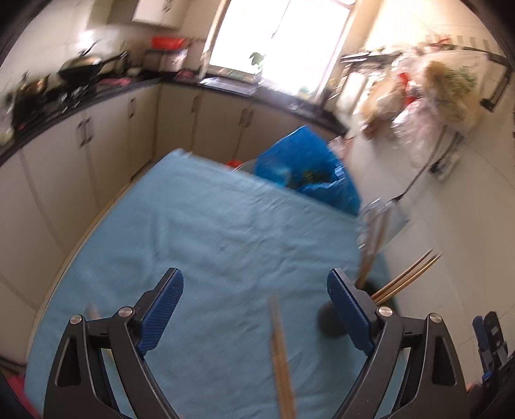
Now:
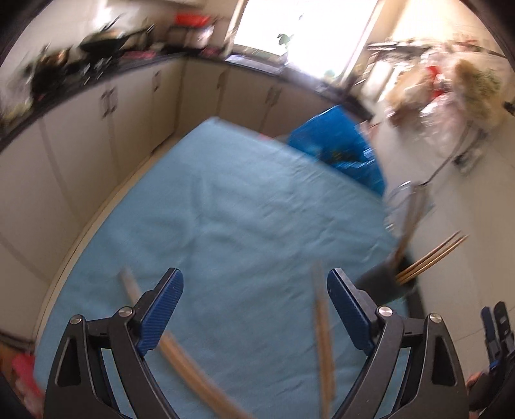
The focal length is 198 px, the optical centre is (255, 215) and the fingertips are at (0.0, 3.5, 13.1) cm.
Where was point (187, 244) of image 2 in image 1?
[145, 281]
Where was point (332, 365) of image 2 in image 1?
[291, 395]
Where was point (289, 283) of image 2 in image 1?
[245, 317]
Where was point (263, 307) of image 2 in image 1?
[217, 340]
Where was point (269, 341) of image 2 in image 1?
[225, 372]
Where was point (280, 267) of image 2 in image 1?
[234, 302]
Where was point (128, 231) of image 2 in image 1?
[94, 270]
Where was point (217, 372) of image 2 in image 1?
[174, 399]
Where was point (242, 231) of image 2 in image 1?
[197, 267]
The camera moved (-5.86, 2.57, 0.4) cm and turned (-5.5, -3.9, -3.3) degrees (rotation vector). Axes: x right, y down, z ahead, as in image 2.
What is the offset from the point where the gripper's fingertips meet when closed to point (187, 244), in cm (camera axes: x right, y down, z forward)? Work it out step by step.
In image 1: (145, 281)
Lens distortion: too large to triangulate
Depth by eye ≈ 27.7 cm
Right of the camera ≈ -10.0 cm
Down from the camera ≈ 4.2 cm
From the fingertips = (right, down, depth) - fingertips = (-10.0, 4.2, 27.7) - (0.0, 3.5, 13.1) = (-10.0, 0.7, 14.6) cm
Is that point where the fingertips would close? no
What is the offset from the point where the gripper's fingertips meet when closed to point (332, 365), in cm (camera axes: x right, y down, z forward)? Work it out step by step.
In image 1: (291, 395)
Lens distortion: too large to triangulate
Depth by eye ≈ 21.7 cm
Right of the camera ≈ 11.5 cm
Down from the camera ≈ 22.6 cm
From the fingertips = (right, down, depth) - fingertips = (11.5, 22.6, 21.7) - (0.0, 3.5, 13.1) = (11.5, 19.1, 8.6) cm
Is that point where the fingertips would close? no
